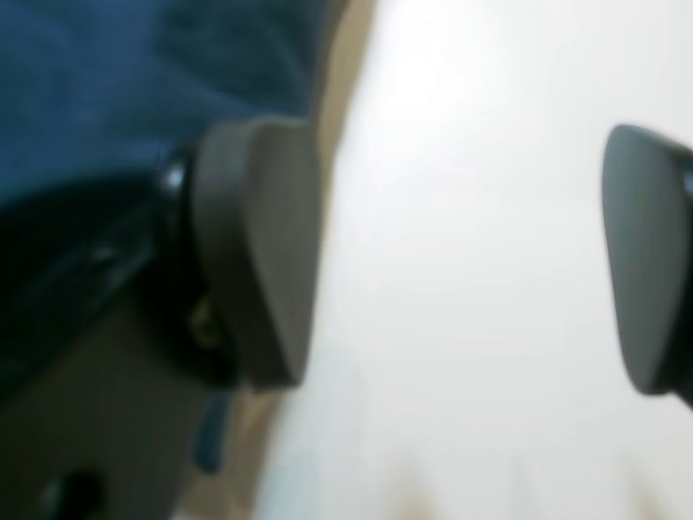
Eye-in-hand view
Operator: which is deeper point (156, 505) or point (356, 288)
Robot: Point (356, 288).
Operator: Please compute the straight-line distance between point (390, 19) and point (356, 288).
Robot: Approximately 9.1 cm.
Operator: Which of these two is further from the camera: point (416, 505), point (347, 137)?
Robot: Point (347, 137).
Operator: Measured from the camera, is point (390, 19) farther than point (490, 329)?
Robot: Yep.
